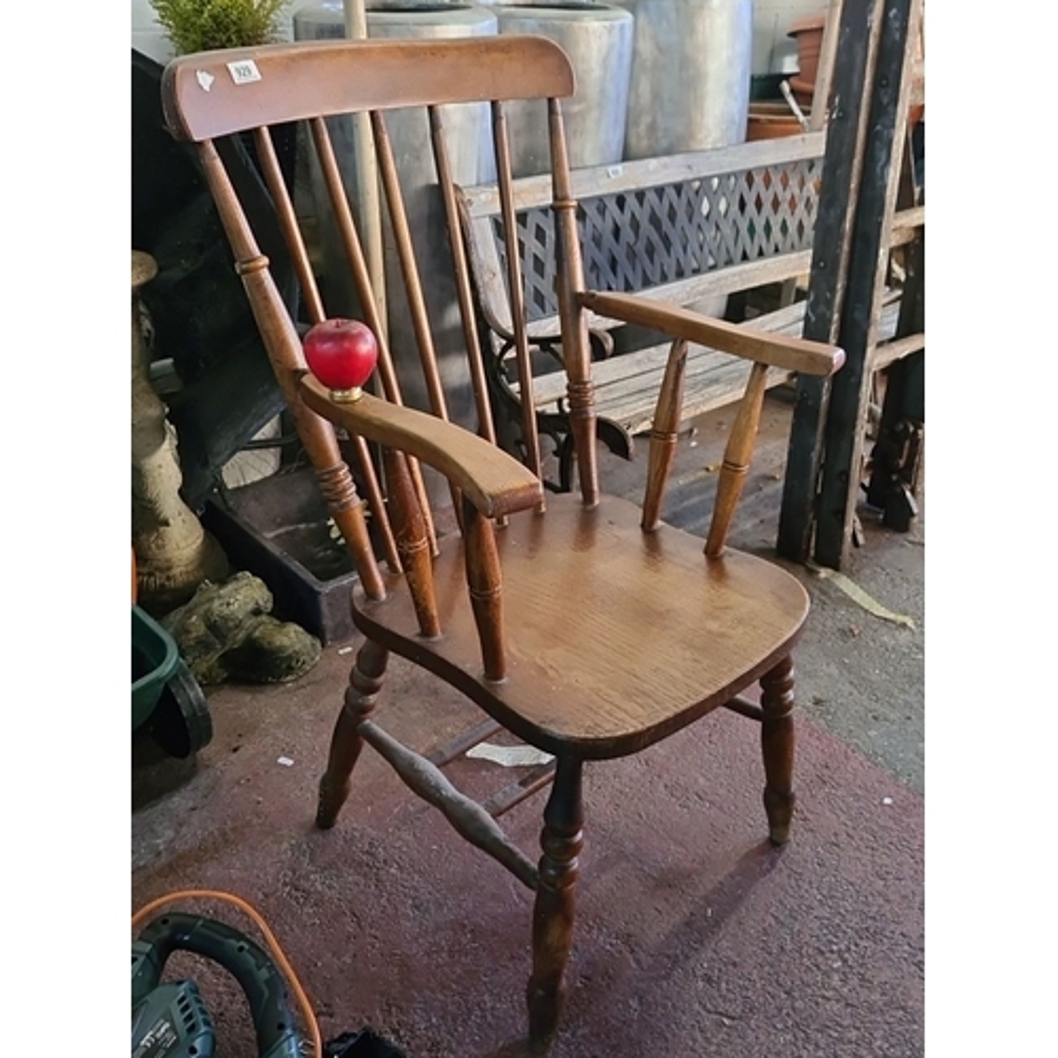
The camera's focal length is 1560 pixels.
[request] Please tell me how long the chair seat is. Spell it out.
[reply] fifty-two centimetres
[request] Is the lattice panel farther from the camera than the curved chair arm near (477, 494), or is it the other way around?
[reply] the lattice panel
[request] From this photo, how wide is the red apple? Spell it out.
[reply] seven centimetres
[request] How big is the stone pedestal along its longest side? Spell it out.
[reply] fifty-six centimetres
[request] closest to cam between the stone pedestal and the red apple?
[reply] the red apple
[request] closest to cam between the chair seat and the wooden bench?
[reply] the chair seat
